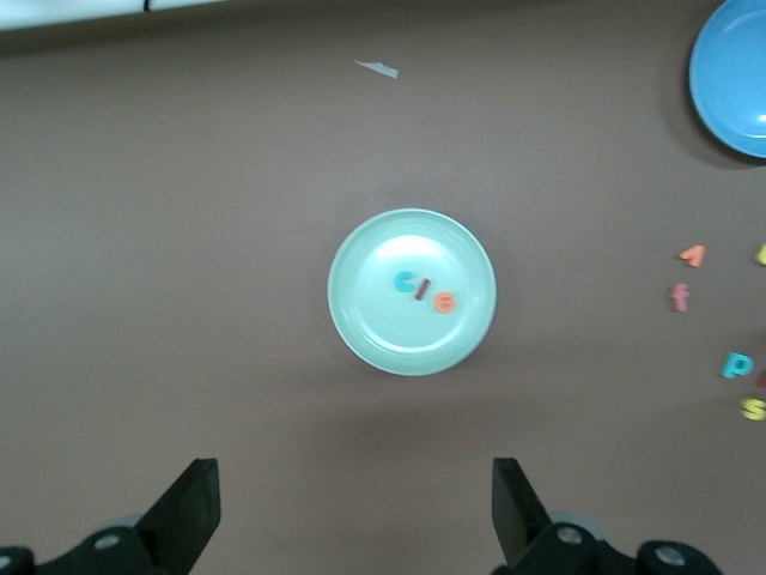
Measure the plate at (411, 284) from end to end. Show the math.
Physical span ≈ 19.7 cm
Edges: (328, 292), (496, 292)
Apparent span = 496 − 328 = 168 px
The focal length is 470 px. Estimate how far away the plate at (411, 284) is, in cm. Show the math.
Depth = focal length × physical span ÷ apparent span = 470 × 19.7 ÷ 168 = 55.1 cm
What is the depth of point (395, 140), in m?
0.560
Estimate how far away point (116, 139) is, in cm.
57.8
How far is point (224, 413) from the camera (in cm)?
59.4
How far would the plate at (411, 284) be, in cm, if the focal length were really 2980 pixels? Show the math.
Depth = focal length × physical span ÷ apparent span = 2980 × 19.7 ÷ 168 = 349.4 cm
